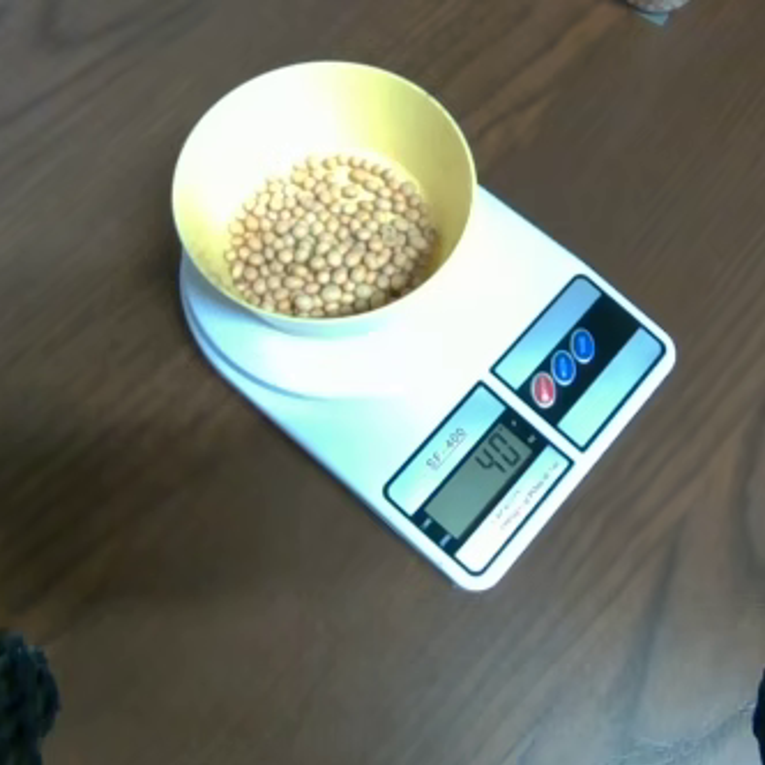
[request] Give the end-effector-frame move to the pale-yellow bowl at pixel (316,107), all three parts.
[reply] Left by 4.1 centimeters, then up by 5.0 centimeters, then forward by 28.0 centimeters
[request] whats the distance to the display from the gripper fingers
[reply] 23.1 centimeters
